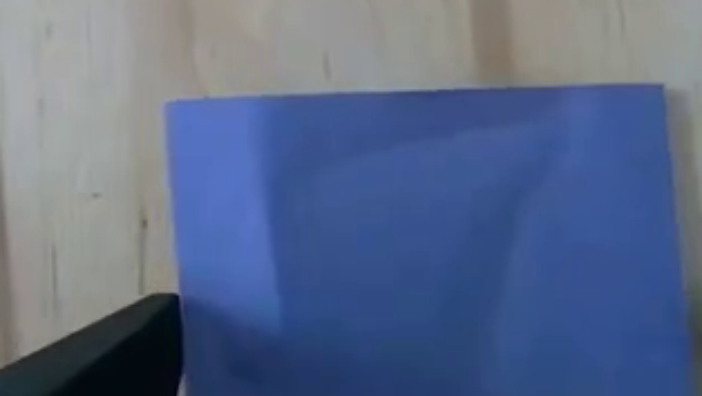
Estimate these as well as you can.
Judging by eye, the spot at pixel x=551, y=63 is 113 millimeters from the camera.
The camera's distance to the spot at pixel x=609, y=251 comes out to 104 millimeters.
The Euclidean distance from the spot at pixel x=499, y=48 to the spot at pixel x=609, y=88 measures 18 millimeters.
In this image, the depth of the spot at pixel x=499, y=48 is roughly 114 millimeters.
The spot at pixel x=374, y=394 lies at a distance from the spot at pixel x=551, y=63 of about 58 millimeters.
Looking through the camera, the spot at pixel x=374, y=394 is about 107 millimeters away.
